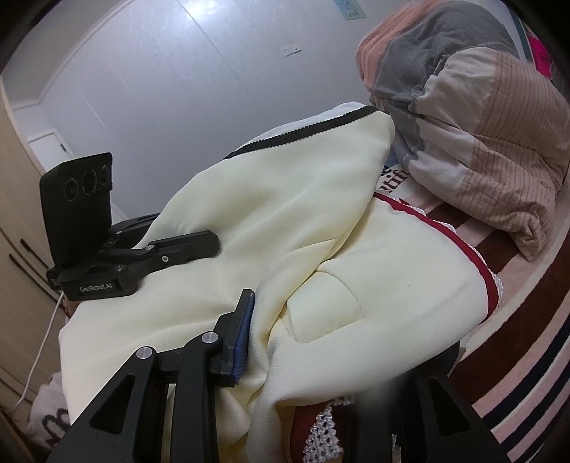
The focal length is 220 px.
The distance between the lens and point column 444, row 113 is 0.29 meters.
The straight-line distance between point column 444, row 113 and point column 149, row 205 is 1.87 meters.
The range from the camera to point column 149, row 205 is 1.54 meters.
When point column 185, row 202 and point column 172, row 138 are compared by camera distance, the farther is point column 172, row 138.
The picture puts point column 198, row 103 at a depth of 1.32 meters.
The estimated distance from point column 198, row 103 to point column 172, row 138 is 0.33 meters.
